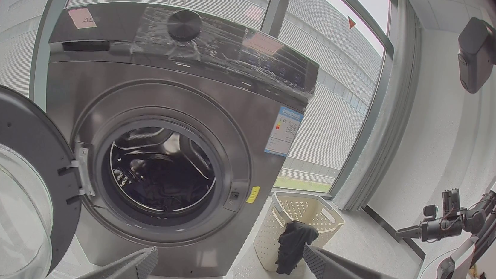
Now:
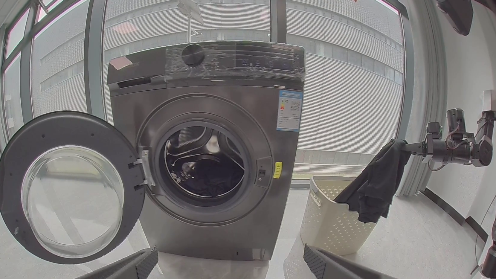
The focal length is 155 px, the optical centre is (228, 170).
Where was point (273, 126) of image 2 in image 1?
[262, 146]
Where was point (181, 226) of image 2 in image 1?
[127, 244]
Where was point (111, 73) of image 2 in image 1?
[59, 28]
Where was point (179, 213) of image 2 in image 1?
[125, 229]
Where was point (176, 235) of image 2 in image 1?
[121, 252]
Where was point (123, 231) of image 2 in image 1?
[56, 256]
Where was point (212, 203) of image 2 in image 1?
[166, 220]
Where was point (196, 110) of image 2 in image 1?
[167, 104]
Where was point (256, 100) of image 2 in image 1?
[250, 111]
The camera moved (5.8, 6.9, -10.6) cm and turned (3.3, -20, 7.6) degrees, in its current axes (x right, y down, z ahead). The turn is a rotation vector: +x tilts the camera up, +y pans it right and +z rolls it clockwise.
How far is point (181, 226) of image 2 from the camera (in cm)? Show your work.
Match in image 1: (127, 244)
Lens distortion: too large to triangulate
Estimated depth ≈ 58.3 cm
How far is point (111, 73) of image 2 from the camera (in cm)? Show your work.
Match in image 1: (59, 28)
Lens distortion: too large to triangulate
Estimated depth ≈ 35.4 cm
